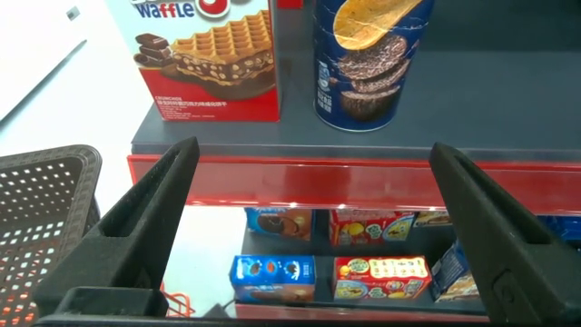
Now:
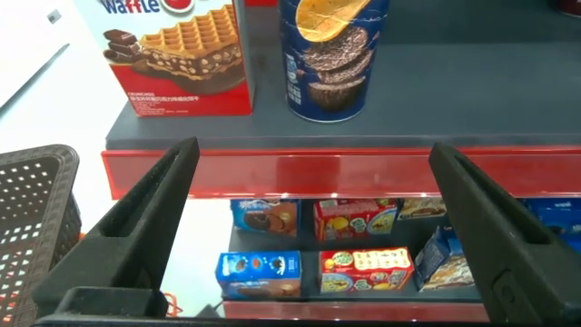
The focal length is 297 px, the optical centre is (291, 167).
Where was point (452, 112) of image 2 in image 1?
[487, 124]
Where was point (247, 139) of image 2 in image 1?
[275, 147]
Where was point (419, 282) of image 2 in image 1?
[435, 293]
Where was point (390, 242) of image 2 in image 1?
[406, 249]
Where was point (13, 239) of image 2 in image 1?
[35, 237]
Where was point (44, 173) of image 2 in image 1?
[67, 173]
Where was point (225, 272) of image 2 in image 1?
[239, 275]
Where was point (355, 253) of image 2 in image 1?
[371, 261]
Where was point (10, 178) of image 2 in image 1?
[34, 177]
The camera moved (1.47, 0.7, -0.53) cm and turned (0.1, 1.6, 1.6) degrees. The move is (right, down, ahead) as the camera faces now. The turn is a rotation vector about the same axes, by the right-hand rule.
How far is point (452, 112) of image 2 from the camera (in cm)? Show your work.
In image 1: (487, 124)
Lens distortion: small
Without the rotation = (487, 124) rotated by (-0.1, -1.6, -1.6) degrees = (474, 120)
Disparity in x = 474 - 452 = 22 px
Pixels from centre = 474 - 291 = 183 px
Depth = (focal length * move right - pixels from centre * move ahead) / disparity = (297 * 1.47 - 183 * (-0.53)) / 22 = (436.59 - (-96.99)) / 22 = 533.58 / 22 = 24.3 cm
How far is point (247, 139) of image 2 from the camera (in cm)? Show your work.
In image 1: (275, 147)
Lens distortion: small
Without the rotation = (275, 147) rotated by (-0.1, -1.6, -1.6) degrees = (266, 148)
Disparity in x = 266 - 247 = 19 px
Pixels from centre = 266 - 291 = -25 px
Depth = (focal length * move right - pixels from centre * move ahead) / disparity = (297 * 1.47 - (-25) * (-0.53)) / 19 = (436.59 - 13.25) / 19 = 423.34 / 19 = 22.3 cm
